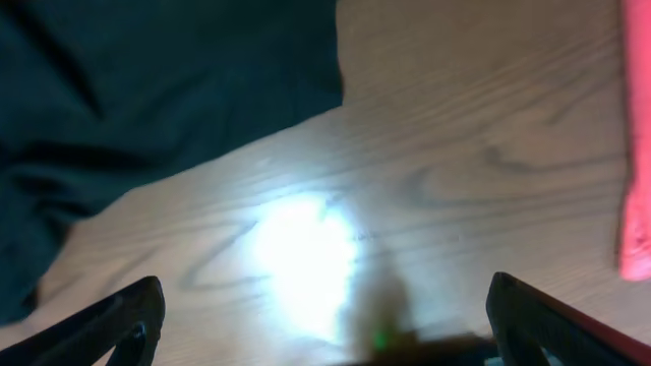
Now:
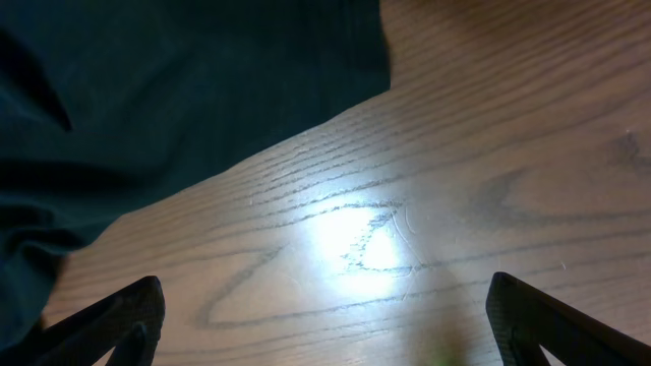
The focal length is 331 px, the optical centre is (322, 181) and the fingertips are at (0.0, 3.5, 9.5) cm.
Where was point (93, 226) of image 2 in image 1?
[102, 199]
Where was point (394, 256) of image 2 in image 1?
[343, 229]
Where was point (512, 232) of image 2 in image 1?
[423, 212]
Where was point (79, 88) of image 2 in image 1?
[114, 91]
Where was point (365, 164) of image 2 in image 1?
[322, 159]
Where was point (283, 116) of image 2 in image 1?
[265, 120]
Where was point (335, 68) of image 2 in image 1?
[305, 89]
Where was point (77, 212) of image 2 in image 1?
[92, 187]
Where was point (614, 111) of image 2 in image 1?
[484, 130]
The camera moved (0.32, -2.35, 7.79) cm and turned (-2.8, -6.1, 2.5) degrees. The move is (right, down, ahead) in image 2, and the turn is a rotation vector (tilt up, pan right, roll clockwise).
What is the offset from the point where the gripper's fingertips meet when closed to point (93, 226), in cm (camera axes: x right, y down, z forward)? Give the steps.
Same point in image 1: (102, 199)
Lens distortion: small
Without the rotation = (102, 199) rotated by (2.8, 6.1, -2.5) degrees = (151, 190)
Shift in x = 151 − 93 = 58 px
Pixels from centre = 151 − 322 = -171 px
Depth = (focal length × move right − pixels from centre × move ahead) ÷ shift = (331 × 0.32 − (-171) × 7.79) ÷ 58 = (105.92 − (-1332.09)) ÷ 58 = 1438.01 ÷ 58 = 24.8 cm
Right of the camera ≈ -17.4 cm
Down from the camera ≈ 3.4 cm
From the fingertips = (right, down, depth) − fingertips = (-17.4, 3.4, 24.8) − (0.0, 3.5, 9.5) = (-17.4, -0.1, 15.3) cm
Would closing now pinch that exact spot? no
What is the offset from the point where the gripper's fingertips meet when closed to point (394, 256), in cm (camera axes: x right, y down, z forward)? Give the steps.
Same point in image 1: (343, 229)
Lens distortion: small
Without the rotation = (343, 229) rotated by (2.8, 6.1, -2.5) degrees = (380, 211)
Shift in y = 211 − 256 = -45 px
Pixels from centre = 211 − 181 = 30 px
Depth = (focal length × move down − pixels from centre × move ahead) ÷ shift = (331 × (-2.35) − 30 × 7.79) ÷ (-45) = (-777.85 − 233.7) ÷ (-45) = -1011.55 ÷ (-45) = 22.5 cm
Right of the camera = (x − centre x) × depth ÷ focal length = (394 − 322) × 22.5 ÷ 331 = 4.9 cm
Down from the camera = (y − centre y) × depth ÷ focal length = (256 − 181) × 22.5 ÷ 331 = 5.1 cm
From the fingertips = (right, down, depth) − fingertips = (4.9, 5.1, 22.5) − (0.0, 3.5, 9.5) = (4.9, 1.6, 13.0) cm
Would closing now pinch that exact spot? no
